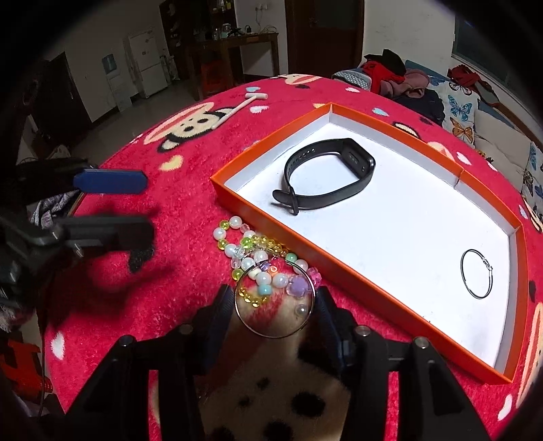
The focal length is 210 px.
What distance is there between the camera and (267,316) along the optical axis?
0.115 m

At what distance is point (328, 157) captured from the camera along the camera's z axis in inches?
7.27

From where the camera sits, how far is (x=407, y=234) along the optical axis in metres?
0.136

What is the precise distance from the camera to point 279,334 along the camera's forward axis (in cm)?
10.8

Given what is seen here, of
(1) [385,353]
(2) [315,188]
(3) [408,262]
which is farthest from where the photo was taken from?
(2) [315,188]

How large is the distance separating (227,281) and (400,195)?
0.517 ft

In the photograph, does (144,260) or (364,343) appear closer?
(364,343)

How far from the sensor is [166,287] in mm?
127

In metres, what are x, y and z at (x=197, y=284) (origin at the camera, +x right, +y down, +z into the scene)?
(-0.049, 0.032, 0.128)

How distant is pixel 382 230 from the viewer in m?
0.138

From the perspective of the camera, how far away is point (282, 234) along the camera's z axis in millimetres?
125

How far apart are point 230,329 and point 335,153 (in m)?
0.177

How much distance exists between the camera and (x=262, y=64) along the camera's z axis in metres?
1.789

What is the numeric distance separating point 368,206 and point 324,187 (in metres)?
0.038

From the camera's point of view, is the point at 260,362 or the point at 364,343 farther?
the point at 260,362

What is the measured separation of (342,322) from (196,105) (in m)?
0.387

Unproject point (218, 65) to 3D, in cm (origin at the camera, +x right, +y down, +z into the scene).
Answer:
(-56.1, -176.4, 160.4)
